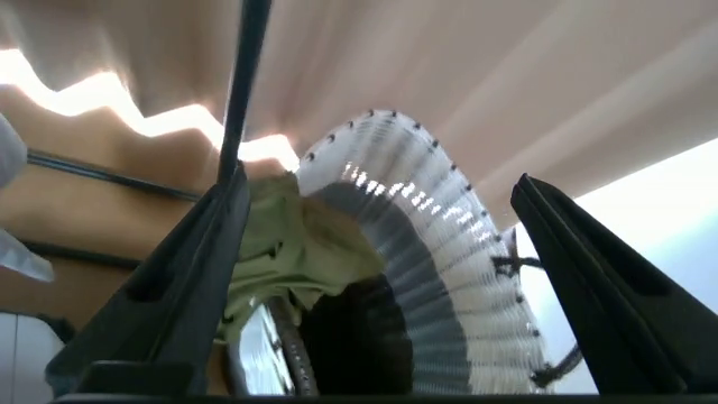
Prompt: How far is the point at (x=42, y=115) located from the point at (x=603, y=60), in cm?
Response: 97.6

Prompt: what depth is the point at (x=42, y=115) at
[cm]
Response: 65.9

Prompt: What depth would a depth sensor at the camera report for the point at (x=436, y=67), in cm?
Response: 57.8

